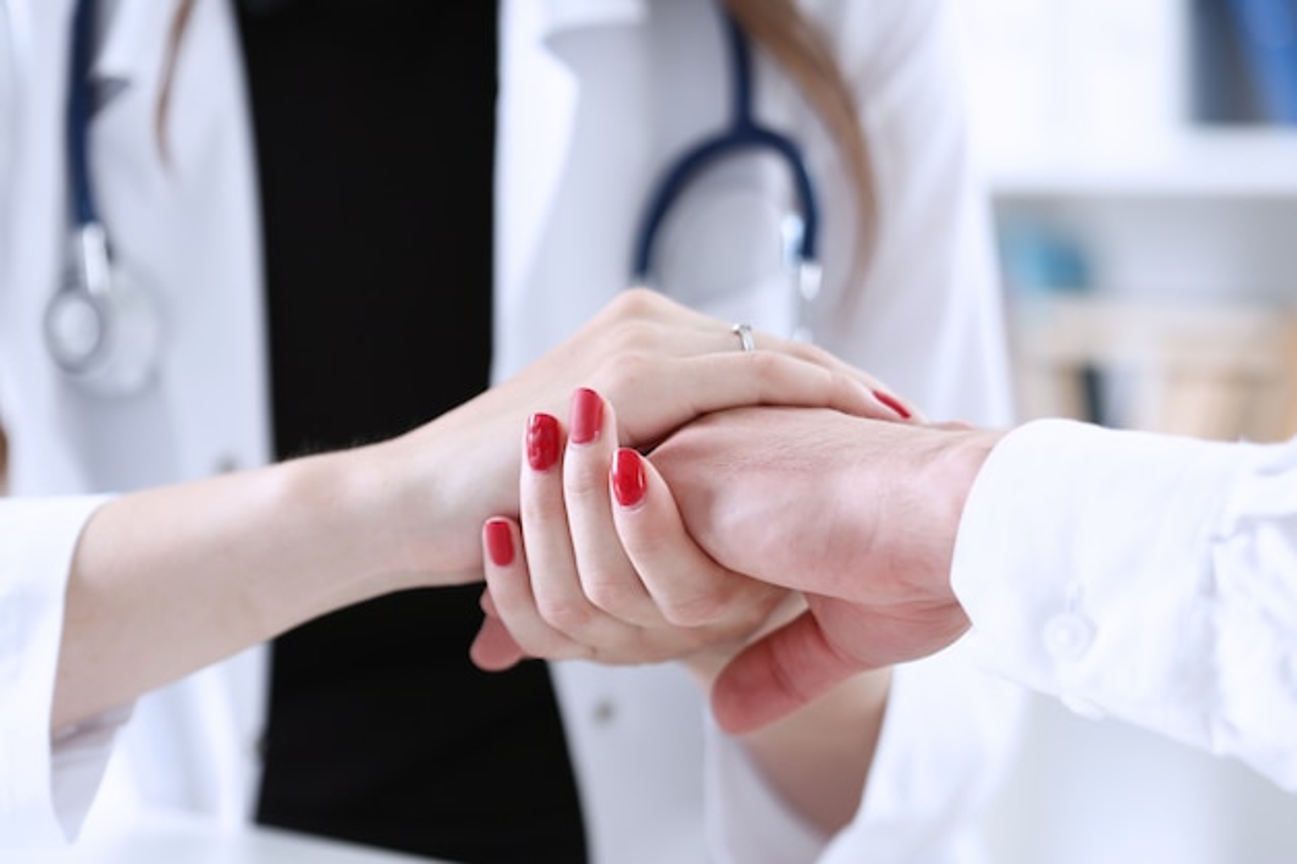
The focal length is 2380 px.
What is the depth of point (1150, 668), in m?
0.681
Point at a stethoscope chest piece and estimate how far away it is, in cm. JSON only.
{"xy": [102, 322], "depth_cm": 101.8}
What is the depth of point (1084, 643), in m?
0.697
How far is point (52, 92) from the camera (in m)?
1.036
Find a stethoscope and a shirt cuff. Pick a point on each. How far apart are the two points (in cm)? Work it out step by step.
Stethoscope: pixel (732, 146), depth ≈ 103.9 cm
Shirt cuff: pixel (1105, 570), depth ≈ 68.7 cm
Difference across the image ≈ 19.0 cm
Depth difference = 103.9 − 68.7 = 35.2 cm
Straight-line distance = √(difference across the image² + depth difference²) = √(19.0² + 35.2²) = 40.0 cm
